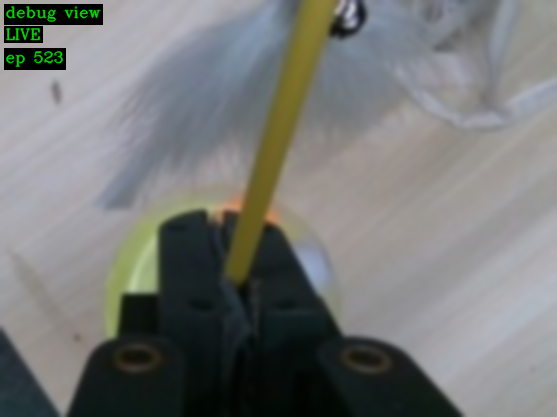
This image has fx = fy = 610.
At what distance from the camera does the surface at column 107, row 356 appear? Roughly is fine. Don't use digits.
seven centimetres
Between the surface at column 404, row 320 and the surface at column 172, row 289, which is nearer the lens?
the surface at column 172, row 289
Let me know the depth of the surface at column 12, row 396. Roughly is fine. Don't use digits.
ninety-two centimetres
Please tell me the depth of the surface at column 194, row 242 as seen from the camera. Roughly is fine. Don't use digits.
twelve centimetres
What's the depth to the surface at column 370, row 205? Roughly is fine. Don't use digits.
thirty-seven centimetres
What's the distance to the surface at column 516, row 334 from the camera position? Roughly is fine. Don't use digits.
thirty-seven centimetres
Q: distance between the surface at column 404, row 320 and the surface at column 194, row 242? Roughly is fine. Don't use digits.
twenty-six centimetres
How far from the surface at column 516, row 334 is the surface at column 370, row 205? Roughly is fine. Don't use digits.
eleven centimetres
